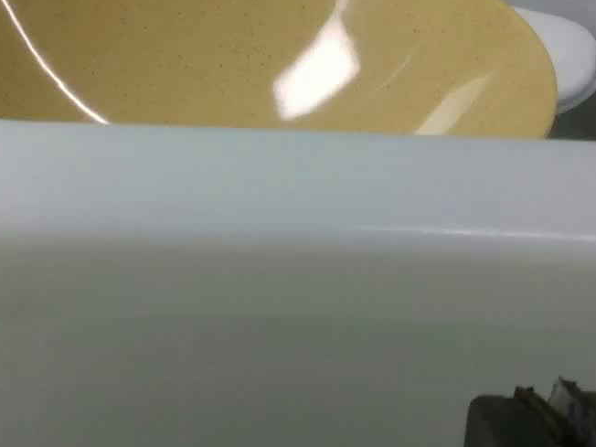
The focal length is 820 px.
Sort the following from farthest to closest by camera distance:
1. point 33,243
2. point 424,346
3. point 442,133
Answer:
1. point 442,133
2. point 424,346
3. point 33,243

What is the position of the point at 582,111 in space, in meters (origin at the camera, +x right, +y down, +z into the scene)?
(0.151, -0.059, 0.459)

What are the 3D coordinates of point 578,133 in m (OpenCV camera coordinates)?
(0.148, -0.047, 0.456)

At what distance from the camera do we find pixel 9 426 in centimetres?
18.6

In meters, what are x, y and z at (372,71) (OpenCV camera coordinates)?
(0.030, -0.061, 0.339)

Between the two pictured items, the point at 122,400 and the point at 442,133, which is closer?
the point at 122,400

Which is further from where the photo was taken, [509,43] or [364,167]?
[509,43]

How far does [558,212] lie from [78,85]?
0.244 meters

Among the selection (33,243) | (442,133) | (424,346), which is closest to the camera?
(33,243)

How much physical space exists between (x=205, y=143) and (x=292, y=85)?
8.53 inches

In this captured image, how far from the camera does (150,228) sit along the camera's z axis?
4.85 inches

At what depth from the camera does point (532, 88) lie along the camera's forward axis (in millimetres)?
276

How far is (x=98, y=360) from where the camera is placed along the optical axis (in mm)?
165

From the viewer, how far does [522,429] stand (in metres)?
0.104

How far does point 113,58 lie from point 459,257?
247mm

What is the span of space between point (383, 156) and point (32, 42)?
0.224 m

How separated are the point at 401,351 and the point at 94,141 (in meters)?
0.072

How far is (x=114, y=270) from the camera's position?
0.123 meters

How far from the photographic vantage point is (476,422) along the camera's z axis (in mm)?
114

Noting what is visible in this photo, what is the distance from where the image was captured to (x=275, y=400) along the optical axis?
0.179 meters

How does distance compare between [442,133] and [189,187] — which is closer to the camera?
[189,187]

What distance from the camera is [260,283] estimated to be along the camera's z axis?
0.417 feet

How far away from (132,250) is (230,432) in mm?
82
